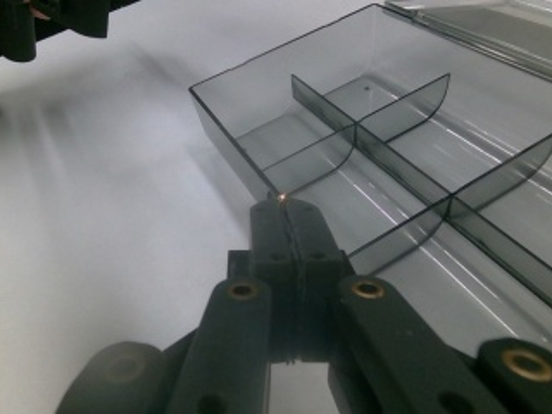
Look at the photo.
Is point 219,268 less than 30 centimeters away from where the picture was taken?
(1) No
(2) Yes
2
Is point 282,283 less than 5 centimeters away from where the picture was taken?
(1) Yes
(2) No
2
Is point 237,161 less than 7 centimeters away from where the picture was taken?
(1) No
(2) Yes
1
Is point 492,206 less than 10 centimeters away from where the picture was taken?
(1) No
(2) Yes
1
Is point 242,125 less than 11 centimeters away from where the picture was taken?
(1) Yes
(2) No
2
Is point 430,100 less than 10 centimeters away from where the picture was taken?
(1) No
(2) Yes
1
